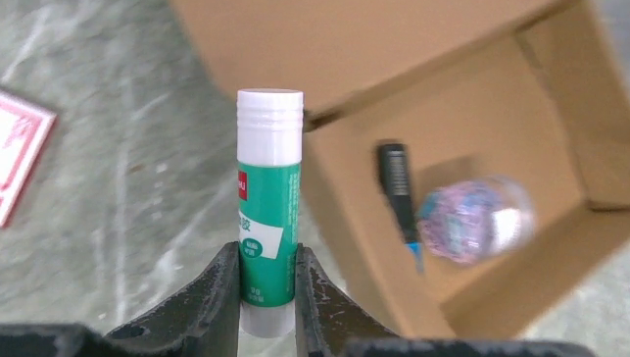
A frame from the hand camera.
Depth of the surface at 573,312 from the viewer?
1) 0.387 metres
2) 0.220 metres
1
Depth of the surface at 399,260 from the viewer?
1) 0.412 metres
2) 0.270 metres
2
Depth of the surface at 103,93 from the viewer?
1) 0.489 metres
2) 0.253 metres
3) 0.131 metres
2
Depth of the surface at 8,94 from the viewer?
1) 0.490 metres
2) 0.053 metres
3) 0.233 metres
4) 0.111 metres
3
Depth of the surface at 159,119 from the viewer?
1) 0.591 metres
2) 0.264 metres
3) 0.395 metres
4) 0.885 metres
2
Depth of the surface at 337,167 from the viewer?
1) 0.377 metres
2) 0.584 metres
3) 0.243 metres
3
